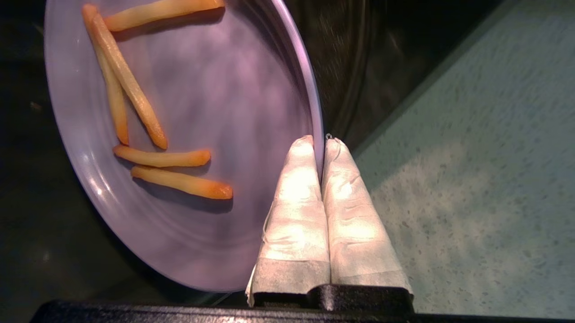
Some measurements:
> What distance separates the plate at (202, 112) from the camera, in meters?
0.163 m.
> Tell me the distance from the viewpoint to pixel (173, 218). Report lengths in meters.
0.188 m.
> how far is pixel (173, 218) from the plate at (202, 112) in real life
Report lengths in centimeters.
7.4 cm.
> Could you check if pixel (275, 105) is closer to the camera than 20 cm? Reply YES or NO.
YES.
